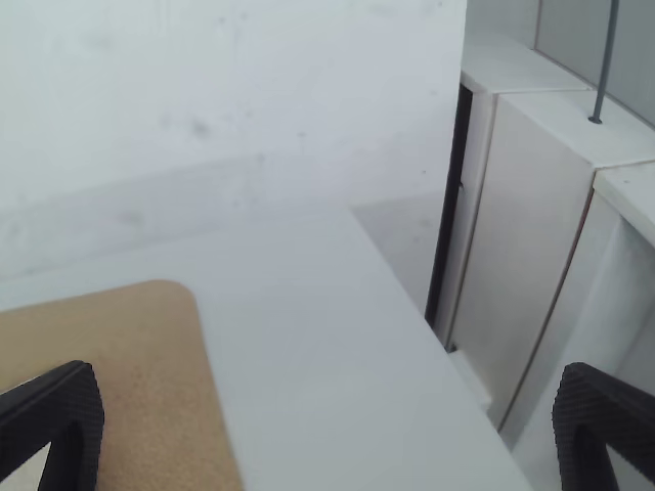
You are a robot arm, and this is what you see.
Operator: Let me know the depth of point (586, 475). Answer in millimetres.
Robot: I'd say 84 mm.
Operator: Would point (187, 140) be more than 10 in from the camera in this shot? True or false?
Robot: true
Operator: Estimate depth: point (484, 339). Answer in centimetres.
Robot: Depth: 101.9 cm.
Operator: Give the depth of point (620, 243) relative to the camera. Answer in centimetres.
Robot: Depth: 62.9 cm.
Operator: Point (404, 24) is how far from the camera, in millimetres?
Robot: That's 584 mm.
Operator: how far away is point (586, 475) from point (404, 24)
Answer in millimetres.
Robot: Around 586 mm, point to point.
